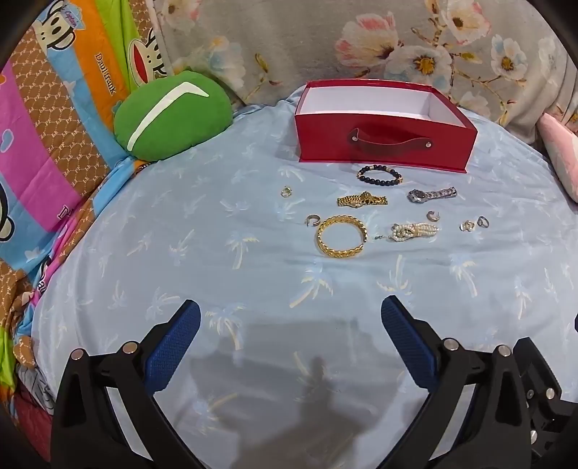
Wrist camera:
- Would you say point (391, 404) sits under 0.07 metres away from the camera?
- No
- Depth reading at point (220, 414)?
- Around 0.134 metres
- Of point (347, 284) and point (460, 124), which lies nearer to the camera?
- Point (347, 284)
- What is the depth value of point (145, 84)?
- Around 0.462 metres
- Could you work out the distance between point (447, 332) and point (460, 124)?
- Around 0.387 metres
